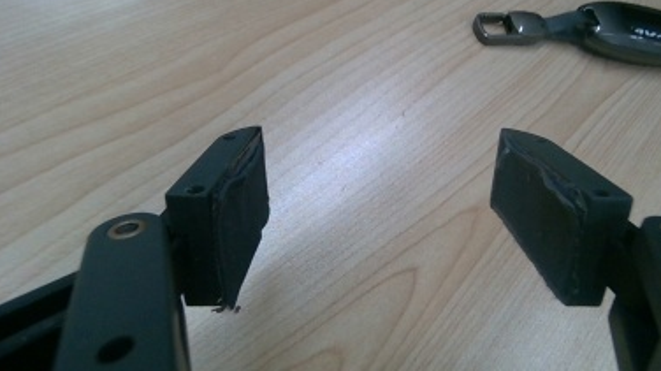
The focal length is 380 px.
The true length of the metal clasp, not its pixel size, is 4.3cm.
